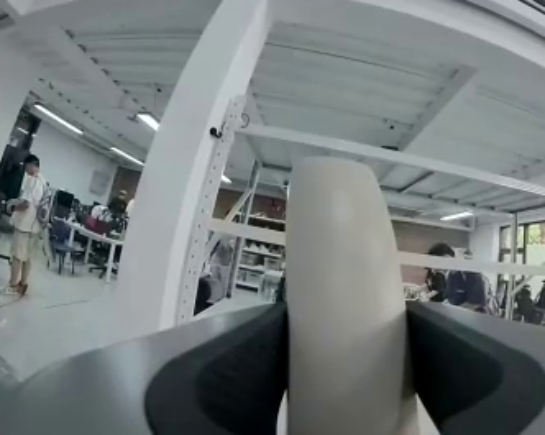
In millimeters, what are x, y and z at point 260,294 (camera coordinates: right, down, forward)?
(-239, 1328, 4347)

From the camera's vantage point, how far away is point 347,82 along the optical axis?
197.4 centimetres

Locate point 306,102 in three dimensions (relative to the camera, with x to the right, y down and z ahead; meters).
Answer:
(0.319, -1.237, 2.485)

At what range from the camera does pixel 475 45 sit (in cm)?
86.1

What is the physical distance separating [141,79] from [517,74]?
383.4 cm

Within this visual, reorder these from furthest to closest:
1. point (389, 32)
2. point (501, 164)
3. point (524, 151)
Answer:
point (501, 164)
point (524, 151)
point (389, 32)

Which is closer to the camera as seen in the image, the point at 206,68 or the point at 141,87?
the point at 206,68

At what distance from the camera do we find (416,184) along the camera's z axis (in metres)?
1.250

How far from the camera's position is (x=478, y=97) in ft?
4.896

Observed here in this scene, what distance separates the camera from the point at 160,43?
2082 millimetres

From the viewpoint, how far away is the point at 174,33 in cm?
191.4

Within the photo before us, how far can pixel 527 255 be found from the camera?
372.8cm

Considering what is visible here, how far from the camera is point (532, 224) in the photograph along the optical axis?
143.27 inches

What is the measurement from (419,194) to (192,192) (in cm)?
135.5

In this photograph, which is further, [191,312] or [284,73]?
[284,73]

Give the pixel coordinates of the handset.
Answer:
[345, 314]

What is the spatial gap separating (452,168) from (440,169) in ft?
0.201

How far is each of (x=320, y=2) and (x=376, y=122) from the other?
5.678ft
